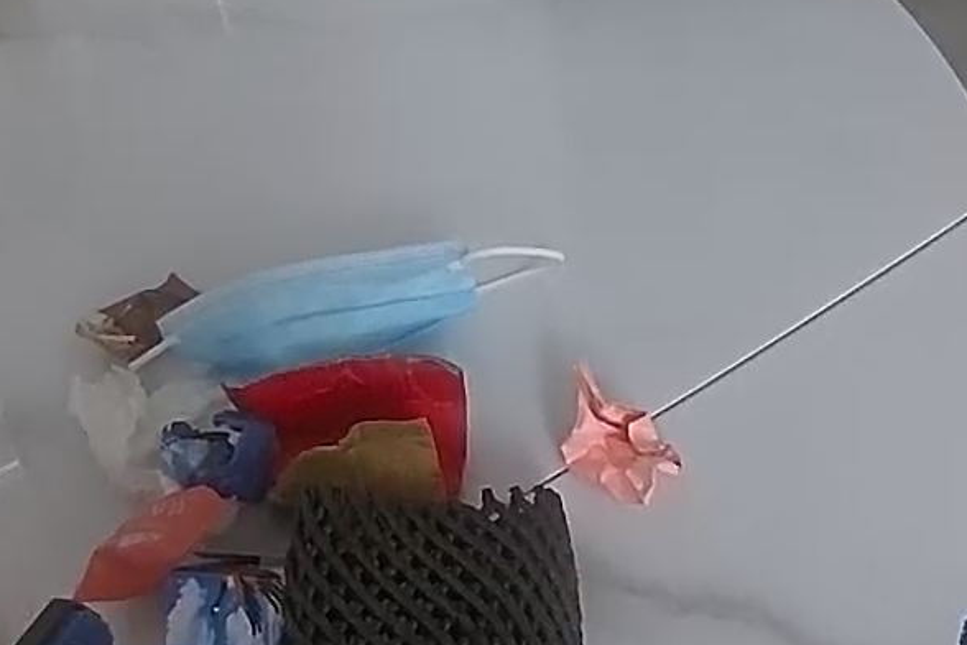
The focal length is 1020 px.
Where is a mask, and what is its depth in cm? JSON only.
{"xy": [385, 298], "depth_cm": 44.7}
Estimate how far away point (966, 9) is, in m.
1.96
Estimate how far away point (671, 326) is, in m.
0.48
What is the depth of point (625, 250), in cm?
51.3
